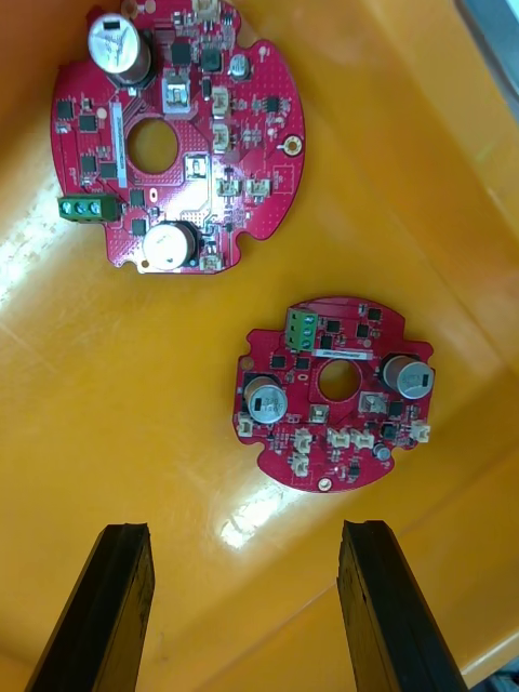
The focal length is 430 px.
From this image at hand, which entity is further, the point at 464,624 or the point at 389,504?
the point at 389,504

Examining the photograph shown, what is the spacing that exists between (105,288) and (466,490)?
0.668ft

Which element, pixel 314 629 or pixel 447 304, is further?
pixel 314 629

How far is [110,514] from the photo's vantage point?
0.207 m

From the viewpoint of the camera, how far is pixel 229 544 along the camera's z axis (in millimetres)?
221

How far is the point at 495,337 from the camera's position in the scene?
0.197 meters

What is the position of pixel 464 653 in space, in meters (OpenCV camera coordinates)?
(0.095, 0.140, 0.185)

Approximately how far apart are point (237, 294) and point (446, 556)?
0.549 ft

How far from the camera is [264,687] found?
229 mm

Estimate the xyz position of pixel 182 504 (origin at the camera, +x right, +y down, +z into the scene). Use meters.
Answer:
(-0.033, 0.084, 0.210)

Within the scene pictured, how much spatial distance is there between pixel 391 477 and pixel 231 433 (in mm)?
88

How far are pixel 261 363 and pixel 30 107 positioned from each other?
12.9 cm

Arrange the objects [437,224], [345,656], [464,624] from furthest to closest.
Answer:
[345,656], [464,624], [437,224]

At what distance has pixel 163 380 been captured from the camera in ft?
0.615

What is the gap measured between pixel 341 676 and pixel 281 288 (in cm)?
19.5

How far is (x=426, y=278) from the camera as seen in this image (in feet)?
0.611

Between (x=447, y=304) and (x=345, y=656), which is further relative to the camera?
(x=345, y=656)

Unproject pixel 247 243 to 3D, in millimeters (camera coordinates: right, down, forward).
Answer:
(-1, -37, 172)

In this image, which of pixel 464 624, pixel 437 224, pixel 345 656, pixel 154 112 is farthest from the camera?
pixel 345 656

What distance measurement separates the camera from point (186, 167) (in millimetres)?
152

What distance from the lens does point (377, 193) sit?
0.563 feet

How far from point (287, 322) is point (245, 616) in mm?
176

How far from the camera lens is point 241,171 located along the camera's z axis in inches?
5.95
